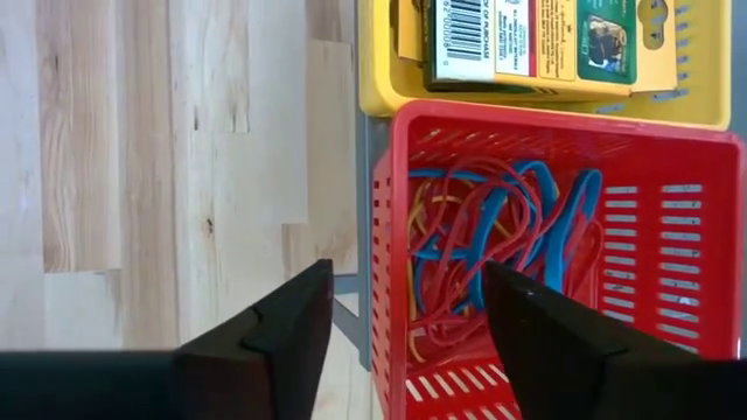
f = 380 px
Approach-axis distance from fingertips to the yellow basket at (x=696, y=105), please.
approximately 68mm

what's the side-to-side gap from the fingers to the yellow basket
125mm right

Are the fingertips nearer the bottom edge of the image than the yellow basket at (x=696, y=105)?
yes

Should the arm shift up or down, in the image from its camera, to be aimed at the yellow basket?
up

